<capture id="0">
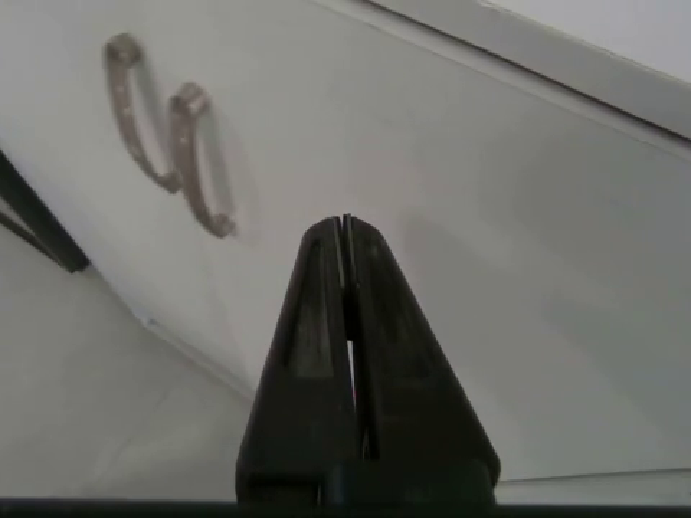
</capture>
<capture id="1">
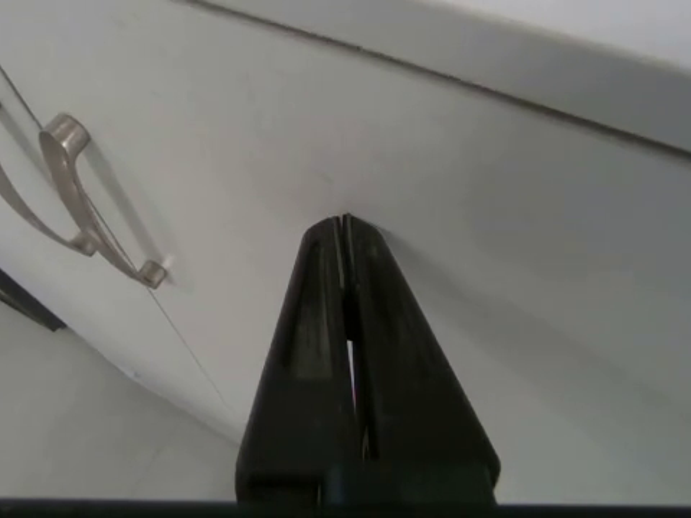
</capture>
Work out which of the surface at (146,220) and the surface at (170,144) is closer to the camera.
Looks like the surface at (170,144).
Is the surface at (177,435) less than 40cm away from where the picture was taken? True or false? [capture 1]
False.
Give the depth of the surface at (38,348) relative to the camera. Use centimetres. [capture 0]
Roughly 95.9cm from the viewpoint.
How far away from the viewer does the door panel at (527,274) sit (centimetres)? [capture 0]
It's 19.5cm away.
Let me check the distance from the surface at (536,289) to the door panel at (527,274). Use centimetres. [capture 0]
1.0cm or so.
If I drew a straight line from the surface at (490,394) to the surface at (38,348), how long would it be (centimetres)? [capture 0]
Approximately 100.8cm.
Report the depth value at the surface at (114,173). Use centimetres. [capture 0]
Around 35.7cm.
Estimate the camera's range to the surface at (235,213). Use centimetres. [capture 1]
It's 16.9cm away.
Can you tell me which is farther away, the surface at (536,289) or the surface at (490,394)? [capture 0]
The surface at (490,394), by depth.
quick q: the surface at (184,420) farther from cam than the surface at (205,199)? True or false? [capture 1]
True.
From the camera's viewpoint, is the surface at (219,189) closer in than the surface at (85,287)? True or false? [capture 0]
True.
